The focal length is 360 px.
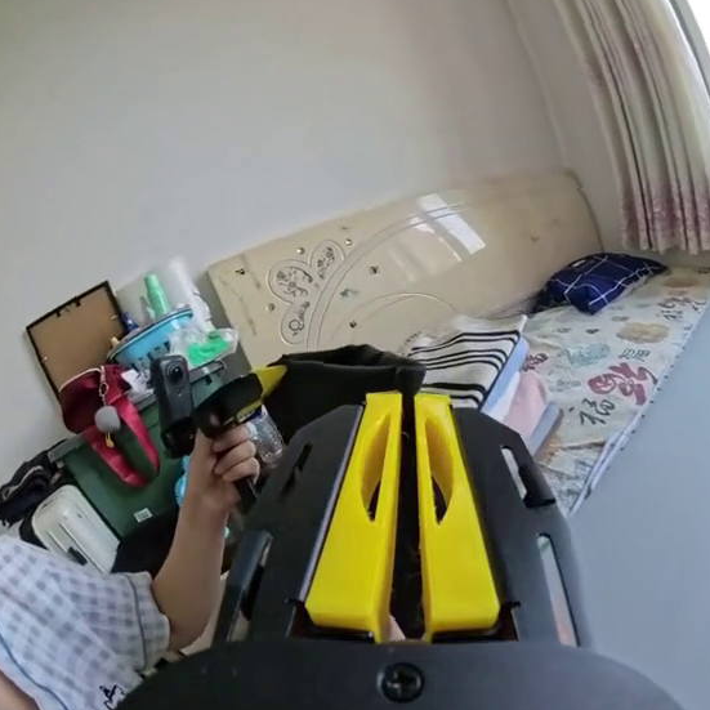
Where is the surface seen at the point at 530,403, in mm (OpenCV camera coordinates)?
(512, 135, 980)

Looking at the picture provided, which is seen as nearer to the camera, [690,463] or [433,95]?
[690,463]

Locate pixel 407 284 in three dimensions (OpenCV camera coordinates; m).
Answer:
(0.283, -0.391, 1.974)

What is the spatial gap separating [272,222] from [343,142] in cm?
63.0

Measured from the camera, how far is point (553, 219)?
2391 millimetres

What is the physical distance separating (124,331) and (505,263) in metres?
2.19

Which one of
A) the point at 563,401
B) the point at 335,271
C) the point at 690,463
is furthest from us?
the point at 335,271

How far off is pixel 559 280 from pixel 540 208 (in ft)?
2.10

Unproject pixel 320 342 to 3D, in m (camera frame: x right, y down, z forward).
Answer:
(-0.173, -0.065, 1.814)

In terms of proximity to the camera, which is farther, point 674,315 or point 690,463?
point 674,315

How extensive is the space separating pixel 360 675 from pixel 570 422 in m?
1.27

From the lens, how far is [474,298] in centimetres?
211.1

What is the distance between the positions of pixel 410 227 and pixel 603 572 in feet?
6.20

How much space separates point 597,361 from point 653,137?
184.1cm

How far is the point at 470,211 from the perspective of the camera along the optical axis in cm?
216.4

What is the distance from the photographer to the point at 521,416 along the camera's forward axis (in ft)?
3.10

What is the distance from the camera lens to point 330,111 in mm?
1873

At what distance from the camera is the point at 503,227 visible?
223.4 cm

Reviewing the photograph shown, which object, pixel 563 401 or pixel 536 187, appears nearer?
pixel 563 401

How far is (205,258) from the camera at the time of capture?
1722 mm

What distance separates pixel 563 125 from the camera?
93.19 inches

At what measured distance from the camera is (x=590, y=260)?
2228 millimetres

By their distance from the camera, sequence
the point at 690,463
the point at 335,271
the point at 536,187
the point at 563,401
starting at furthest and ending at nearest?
the point at 536,187, the point at 335,271, the point at 563,401, the point at 690,463
